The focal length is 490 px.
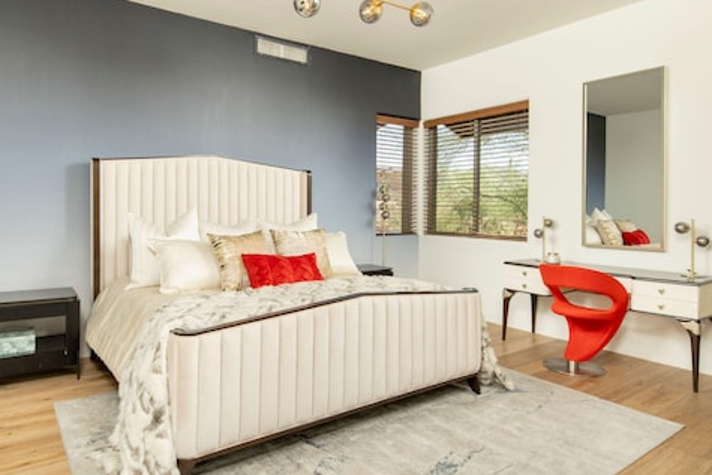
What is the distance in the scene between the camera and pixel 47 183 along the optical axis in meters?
3.42

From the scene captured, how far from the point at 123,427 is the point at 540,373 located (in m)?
2.81

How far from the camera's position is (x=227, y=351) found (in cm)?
209

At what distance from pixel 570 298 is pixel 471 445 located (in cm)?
257

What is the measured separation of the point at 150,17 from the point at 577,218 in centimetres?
406

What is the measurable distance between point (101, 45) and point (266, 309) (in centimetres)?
274

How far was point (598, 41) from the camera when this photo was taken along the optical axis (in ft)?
14.0

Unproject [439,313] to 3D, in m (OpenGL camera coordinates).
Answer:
(0.49, -0.45, -3.03)

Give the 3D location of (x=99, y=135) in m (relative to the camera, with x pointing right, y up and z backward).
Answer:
(-2.01, 0.80, -3.65)

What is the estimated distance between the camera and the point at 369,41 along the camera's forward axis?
15.5 ft

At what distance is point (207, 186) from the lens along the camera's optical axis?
4098 millimetres

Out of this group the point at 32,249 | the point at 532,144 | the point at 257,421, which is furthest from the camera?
the point at 532,144

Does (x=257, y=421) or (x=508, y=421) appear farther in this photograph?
(x=508, y=421)

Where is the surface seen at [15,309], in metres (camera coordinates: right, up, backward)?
(-2.13, -0.45, -2.93)

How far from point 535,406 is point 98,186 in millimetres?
3334

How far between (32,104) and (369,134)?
10.7 ft

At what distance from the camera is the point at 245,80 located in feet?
14.5

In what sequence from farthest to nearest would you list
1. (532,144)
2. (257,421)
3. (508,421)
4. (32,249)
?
1. (532,144)
2. (32,249)
3. (508,421)
4. (257,421)

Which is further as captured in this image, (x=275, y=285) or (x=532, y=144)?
(x=532, y=144)

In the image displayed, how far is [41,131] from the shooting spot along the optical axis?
338cm

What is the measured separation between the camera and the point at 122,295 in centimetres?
312

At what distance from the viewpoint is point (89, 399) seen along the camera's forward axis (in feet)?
9.53

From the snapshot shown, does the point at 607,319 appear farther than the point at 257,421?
Yes
